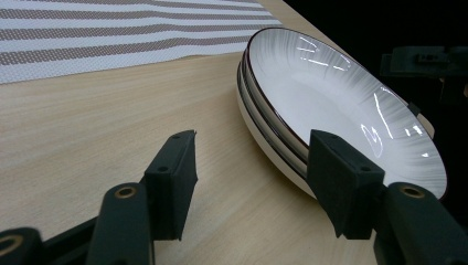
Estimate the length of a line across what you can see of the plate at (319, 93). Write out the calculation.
True size ≈ 17.1 cm
Edges: (245, 62), (446, 178)
Size in the image = √((446 − 245)² + (178 − 62)²) = 232 px
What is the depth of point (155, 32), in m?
0.22
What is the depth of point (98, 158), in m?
0.13
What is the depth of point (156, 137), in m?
0.15
